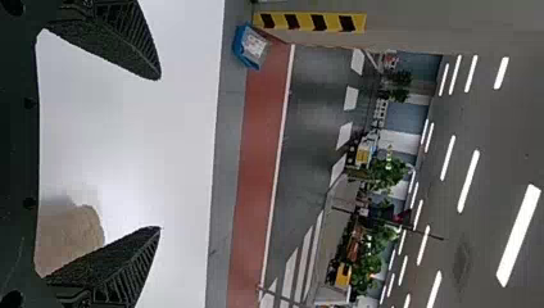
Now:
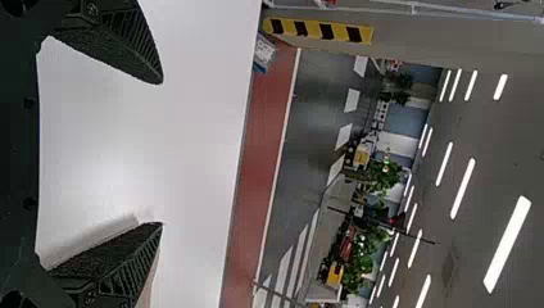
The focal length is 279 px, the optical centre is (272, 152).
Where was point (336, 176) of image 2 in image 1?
[339, 176]
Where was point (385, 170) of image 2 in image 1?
[388, 167]
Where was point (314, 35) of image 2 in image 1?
[306, 27]
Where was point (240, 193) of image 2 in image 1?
[240, 195]
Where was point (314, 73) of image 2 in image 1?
[310, 71]
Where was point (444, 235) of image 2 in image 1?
[453, 231]
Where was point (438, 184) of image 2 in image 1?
[442, 178]
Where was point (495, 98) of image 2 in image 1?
[496, 87]
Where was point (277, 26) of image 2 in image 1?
[268, 20]
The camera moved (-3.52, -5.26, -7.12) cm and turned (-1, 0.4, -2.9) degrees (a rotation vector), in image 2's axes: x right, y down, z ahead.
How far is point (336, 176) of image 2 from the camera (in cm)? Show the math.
In image 1: (339, 176)
Lens distortion: small
With the camera's turn undone = (339, 176) rotated by (1, -0.4, 2.9) degrees = (336, 174)
Disparity in y = 174 − 176 = -2 px, too small to triangulate
Estimated depth ≈ 795.3 cm
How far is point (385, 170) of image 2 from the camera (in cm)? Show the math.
In image 1: (388, 167)
Lens distortion: small
With the camera's turn undone = (388, 167) rotated by (1, -0.4, 2.9) degrees = (385, 168)
Disparity in y = 168 − 170 = -2 px, too small to triangulate
Estimated depth ≈ 884.9 cm
